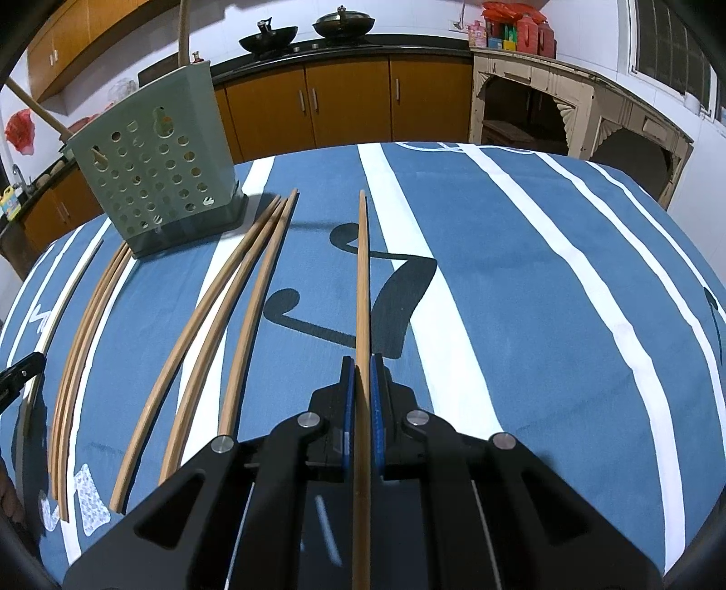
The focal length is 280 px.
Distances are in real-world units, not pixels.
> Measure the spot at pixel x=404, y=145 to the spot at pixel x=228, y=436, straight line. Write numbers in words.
Thirty-four centimetres
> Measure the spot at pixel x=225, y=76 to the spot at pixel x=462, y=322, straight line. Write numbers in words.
One hundred thirty-eight centimetres
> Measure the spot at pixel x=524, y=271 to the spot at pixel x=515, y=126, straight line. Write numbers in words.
One hundred nineteen centimetres
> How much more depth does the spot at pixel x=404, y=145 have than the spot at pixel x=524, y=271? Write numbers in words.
Fourteen centimetres
